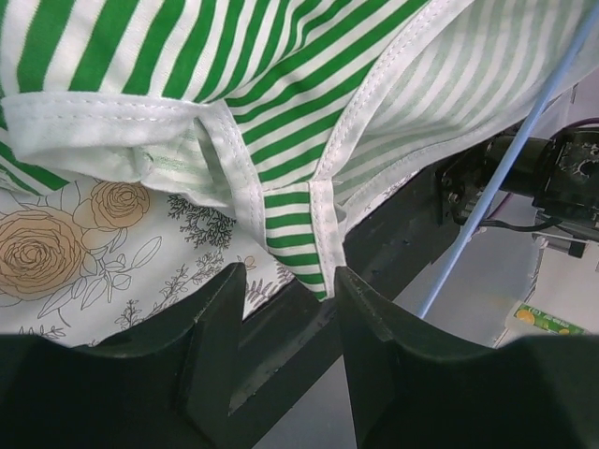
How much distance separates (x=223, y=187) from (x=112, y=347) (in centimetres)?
9.8

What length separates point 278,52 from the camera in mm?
123

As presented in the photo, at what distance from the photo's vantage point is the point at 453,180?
15.05 inches

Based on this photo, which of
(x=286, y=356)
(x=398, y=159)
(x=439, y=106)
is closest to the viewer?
(x=439, y=106)

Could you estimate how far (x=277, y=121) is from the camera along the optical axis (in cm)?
14.8

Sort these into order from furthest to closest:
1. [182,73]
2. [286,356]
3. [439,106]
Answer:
[286,356] > [439,106] > [182,73]

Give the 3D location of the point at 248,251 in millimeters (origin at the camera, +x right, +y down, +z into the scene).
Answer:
(-28, 15, 234)

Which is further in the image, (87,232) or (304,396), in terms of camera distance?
(304,396)

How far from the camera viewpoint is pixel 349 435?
0.42 m

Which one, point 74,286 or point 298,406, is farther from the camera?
point 298,406

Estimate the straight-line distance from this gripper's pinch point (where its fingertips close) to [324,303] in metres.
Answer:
0.17

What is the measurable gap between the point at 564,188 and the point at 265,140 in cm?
32.0

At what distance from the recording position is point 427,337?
0.07m

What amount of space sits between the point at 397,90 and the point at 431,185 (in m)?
0.24

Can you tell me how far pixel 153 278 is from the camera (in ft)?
0.64

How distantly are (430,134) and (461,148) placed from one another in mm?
20

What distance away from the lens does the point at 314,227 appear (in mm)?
153

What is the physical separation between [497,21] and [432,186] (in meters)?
0.23

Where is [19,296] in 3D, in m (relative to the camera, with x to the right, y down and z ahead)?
(-0.117, 0.029, 0.156)

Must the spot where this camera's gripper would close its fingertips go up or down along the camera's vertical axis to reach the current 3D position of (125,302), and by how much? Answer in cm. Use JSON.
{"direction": "down", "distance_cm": 2.1}

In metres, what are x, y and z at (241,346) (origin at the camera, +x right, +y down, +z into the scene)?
(-0.036, 0.084, 0.259)

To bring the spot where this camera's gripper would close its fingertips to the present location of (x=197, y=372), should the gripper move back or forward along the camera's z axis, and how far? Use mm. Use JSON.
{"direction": "back", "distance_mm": 73}

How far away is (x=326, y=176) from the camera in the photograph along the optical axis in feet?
0.50

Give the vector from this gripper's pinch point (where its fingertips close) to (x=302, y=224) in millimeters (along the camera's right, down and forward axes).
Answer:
(6, -19, 3)

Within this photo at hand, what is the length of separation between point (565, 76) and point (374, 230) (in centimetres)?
18.4

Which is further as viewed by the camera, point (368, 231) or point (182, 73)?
point (368, 231)

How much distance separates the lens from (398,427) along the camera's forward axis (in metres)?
0.07
